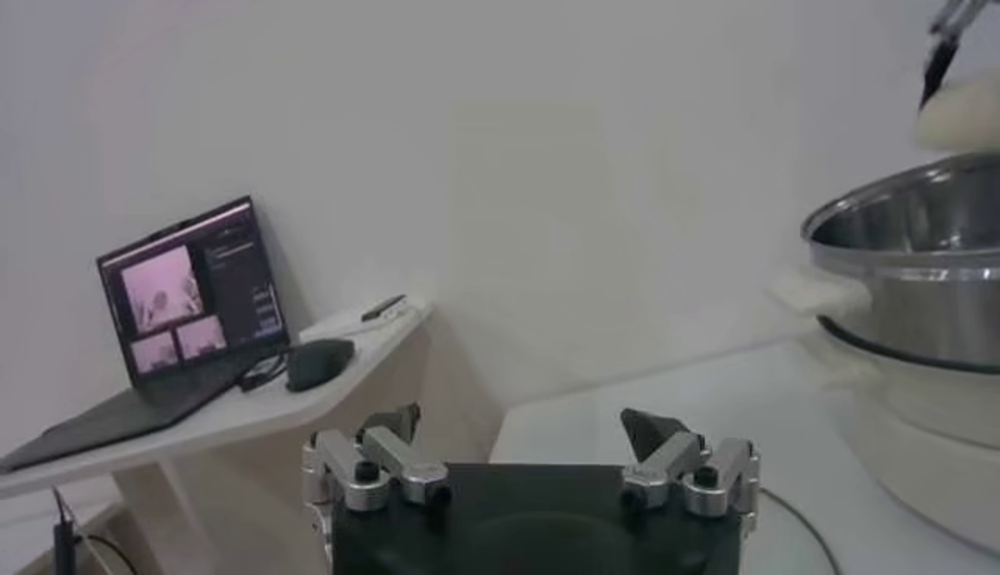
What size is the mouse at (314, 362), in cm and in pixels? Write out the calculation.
Actual span ≈ 7.5 cm
Edges: (288, 372), (353, 350)
Span in pixels = sqrt((353 - 288)^2 + (372 - 350)^2) = 69 px
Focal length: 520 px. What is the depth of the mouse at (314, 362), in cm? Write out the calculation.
Depth = focal length * actual span / span in pixels = 520 * 7.5 / 69 = 56.5 cm
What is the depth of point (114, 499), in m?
1.118
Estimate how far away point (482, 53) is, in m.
0.707
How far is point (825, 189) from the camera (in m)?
0.660
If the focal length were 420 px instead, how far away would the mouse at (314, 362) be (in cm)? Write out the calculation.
Depth = focal length * actual span / span in pixels = 420 * 7.5 / 69 = 45.7 cm
